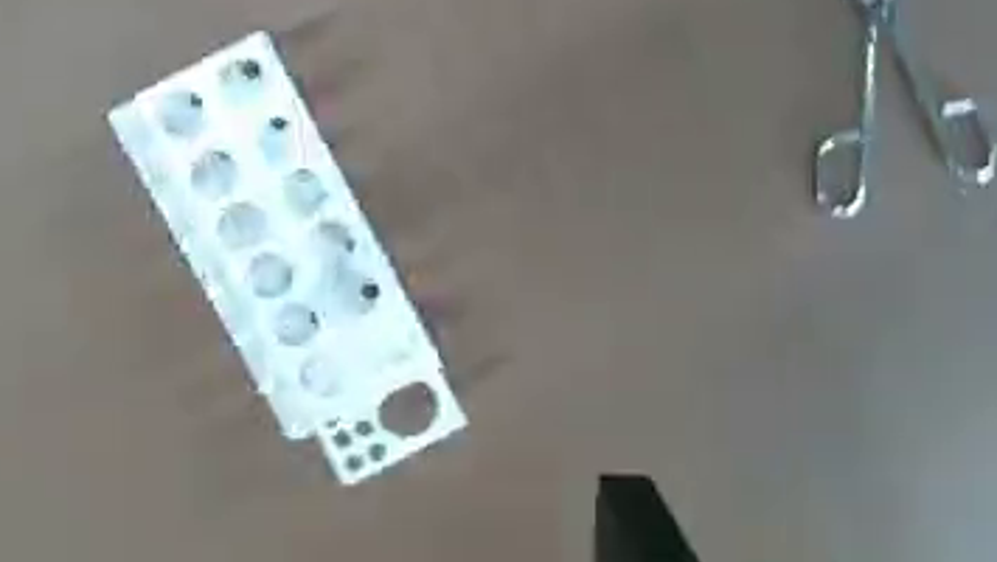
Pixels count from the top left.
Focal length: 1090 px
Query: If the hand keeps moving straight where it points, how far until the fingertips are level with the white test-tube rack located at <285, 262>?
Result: 14.7 in.
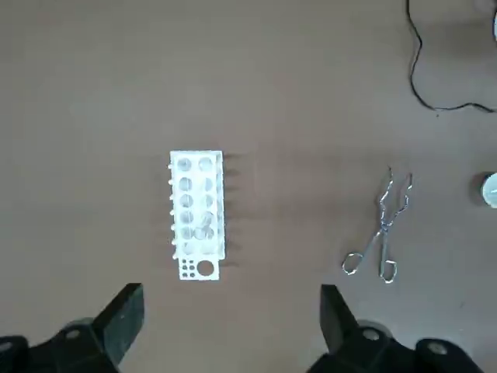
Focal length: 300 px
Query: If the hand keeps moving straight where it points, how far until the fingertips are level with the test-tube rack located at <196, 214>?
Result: 13.8 in.
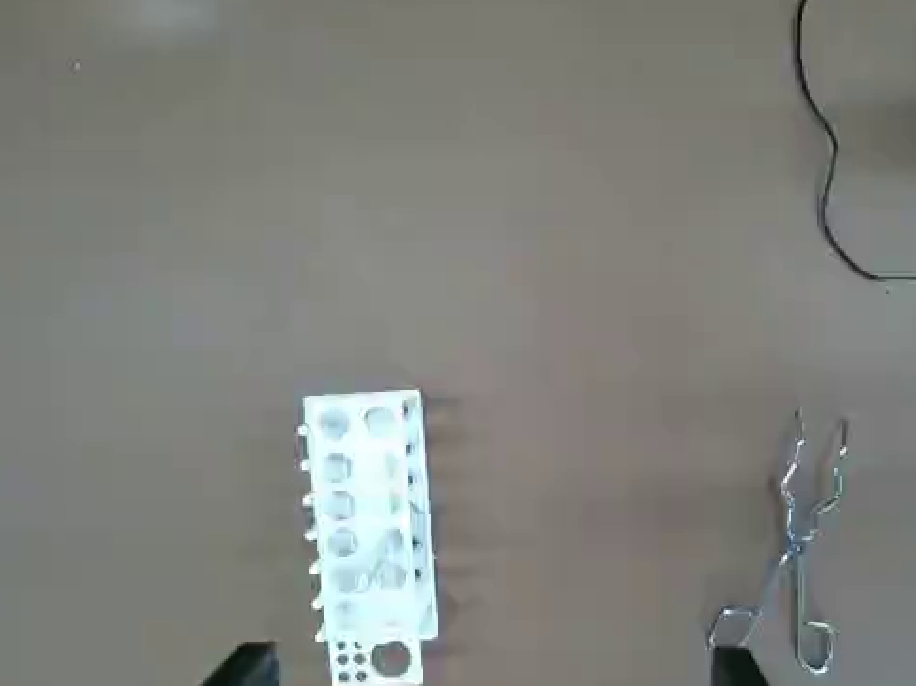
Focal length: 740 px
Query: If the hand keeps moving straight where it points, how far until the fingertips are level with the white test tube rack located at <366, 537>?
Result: 15.1 in.
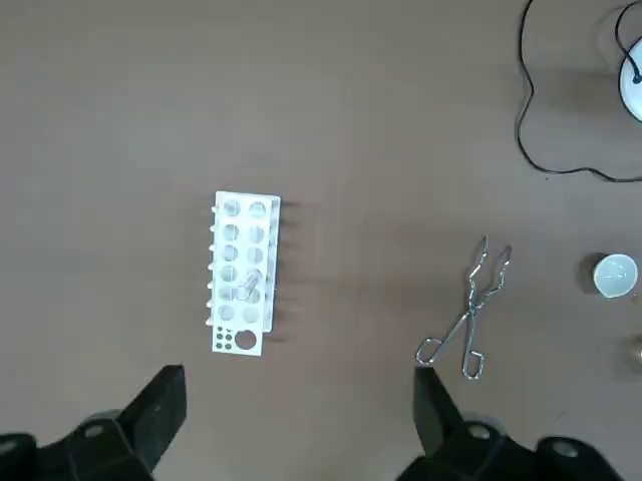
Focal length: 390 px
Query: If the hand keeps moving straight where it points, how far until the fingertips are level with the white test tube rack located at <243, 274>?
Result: 14.5 in.
